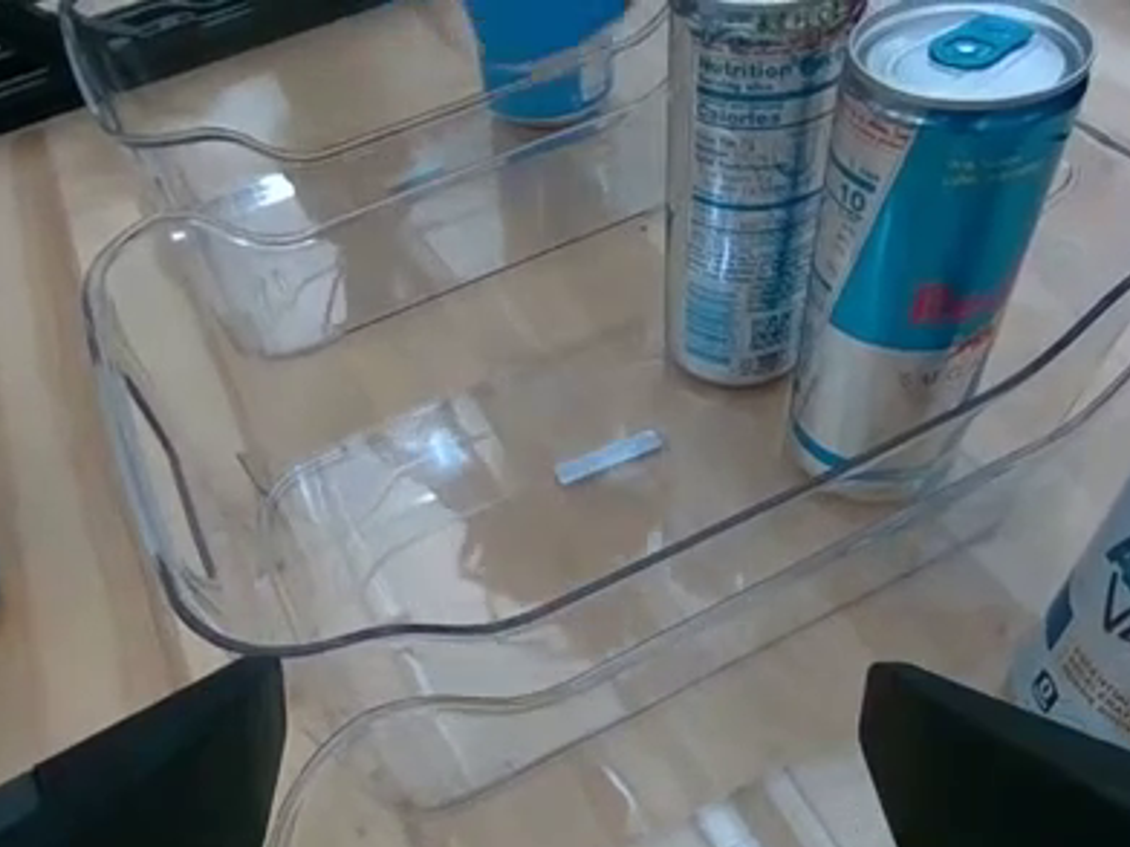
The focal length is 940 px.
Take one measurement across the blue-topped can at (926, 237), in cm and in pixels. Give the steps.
True span: about 5.0 cm
Edge pixels: (821, 215), (1021, 257)
Span in pixels = sqrt((1021 - 821)^2 + (257 - 215)^2) = 204 px
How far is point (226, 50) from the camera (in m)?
0.583
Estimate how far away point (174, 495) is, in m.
0.351
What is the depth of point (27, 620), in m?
0.324
